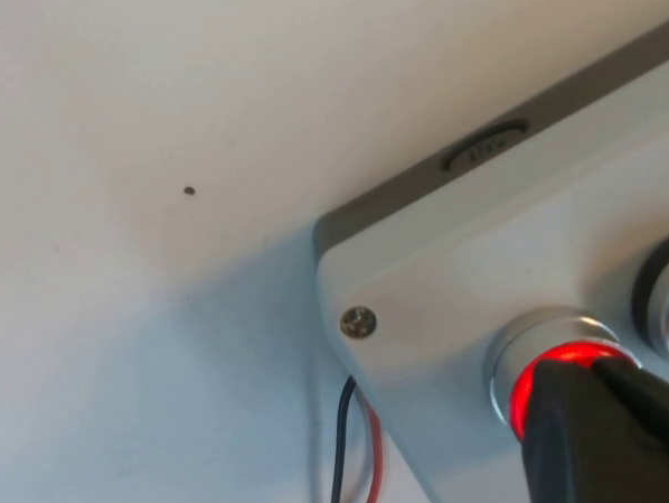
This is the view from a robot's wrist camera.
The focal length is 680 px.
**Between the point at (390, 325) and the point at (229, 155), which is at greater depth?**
the point at (229, 155)

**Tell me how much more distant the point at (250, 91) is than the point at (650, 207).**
5.7 centimetres

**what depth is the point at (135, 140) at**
18.3 centimetres

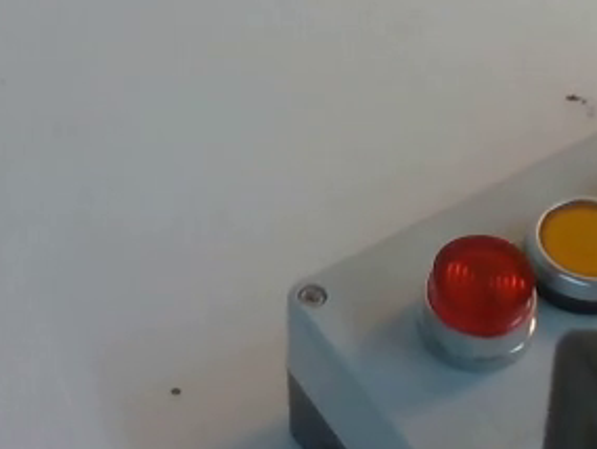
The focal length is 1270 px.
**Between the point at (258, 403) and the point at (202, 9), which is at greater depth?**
the point at (202, 9)

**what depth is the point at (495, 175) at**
44.6 centimetres

